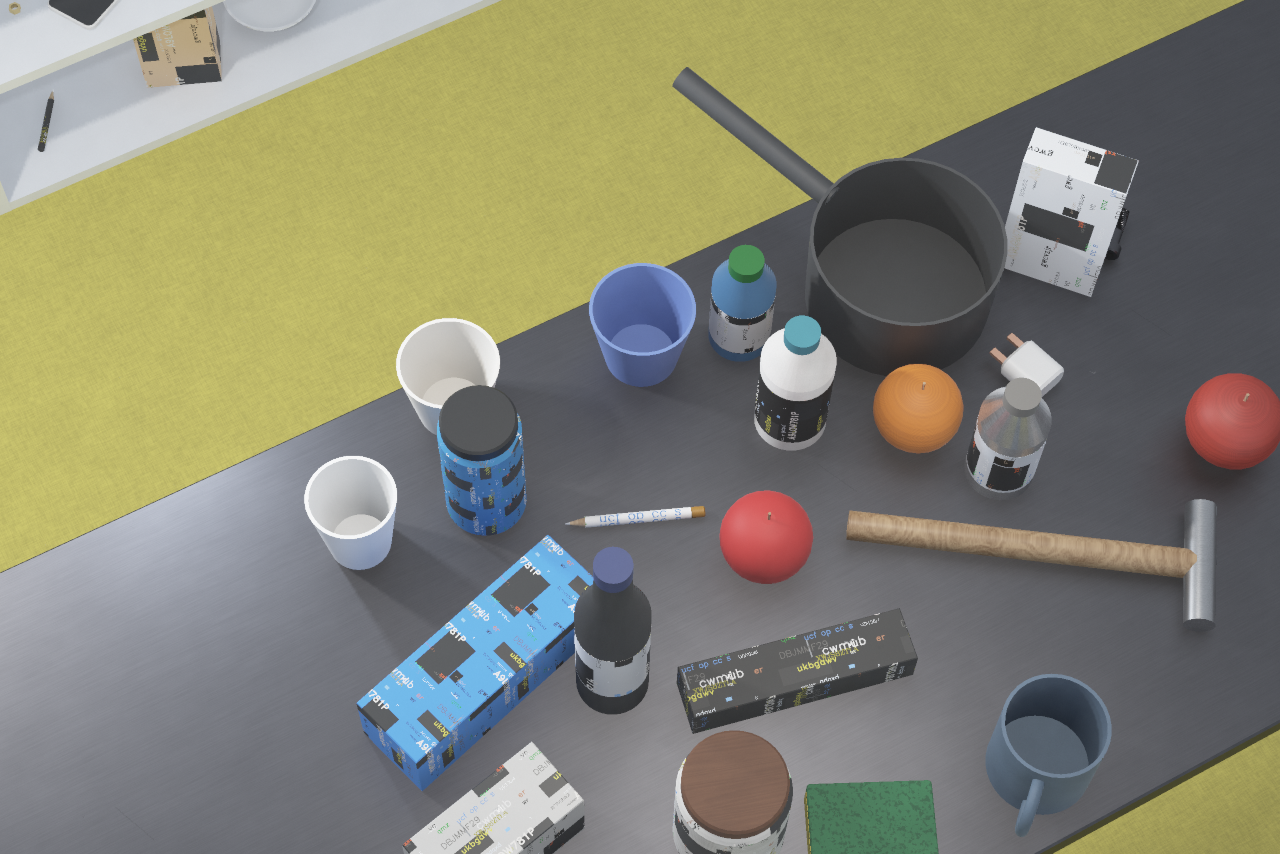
Camera-to-jar at (482, 460) range?
Options: 1.92 meters | 1.01 meters
=> 1.92 meters
Which is closer: the spot at pixel (75, 513), the bottle at (612, 636)?
Options: the spot at pixel (75, 513) | the bottle at (612, 636)
=> the bottle at (612, 636)
How far from the camera would you say the pen at (639, 517) is?
Options: 1.31 meters | 2.04 meters
=> 2.04 meters
What's the distance to the spot at pixel (1267, 445) from the camera position?
Options: 2.90 meters | 4.15 meters | 2.03 meters | 1.42 meters
=> 2.03 meters
Taking depth into account, what's the distance between the bottle at (612, 636) and the jar at (482, 460)?
Options: 0.10 meters | 0.19 meters
=> 0.19 meters
What is the depth value of the spot at pixel (670, 255)?
Options: 4.98 meters | 3.10 meters
=> 3.10 meters
What's the range from the camera to the spot at pixel (865, 665)?
Options: 1.95 meters | 3.57 meters | 1.07 meters
=> 1.95 meters
is the spot at pixel (1010, 548) closer than 4 meters to the camera
Options: No | Yes
=> Yes
